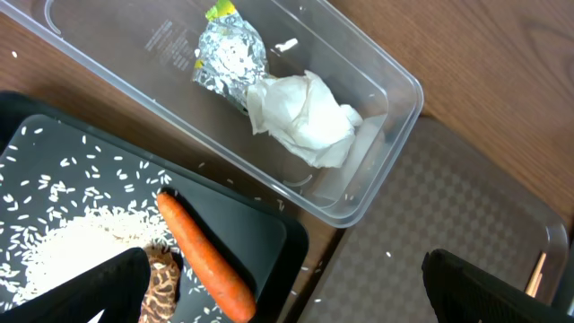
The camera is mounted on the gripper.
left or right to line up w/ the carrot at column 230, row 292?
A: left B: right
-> A
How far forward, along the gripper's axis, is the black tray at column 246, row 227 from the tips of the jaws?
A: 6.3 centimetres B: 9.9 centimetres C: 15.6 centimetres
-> C
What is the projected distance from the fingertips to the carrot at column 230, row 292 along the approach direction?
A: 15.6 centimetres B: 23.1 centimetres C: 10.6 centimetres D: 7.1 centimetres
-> C
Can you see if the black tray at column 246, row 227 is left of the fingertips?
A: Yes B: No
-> A
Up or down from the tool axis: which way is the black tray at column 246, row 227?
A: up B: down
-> B
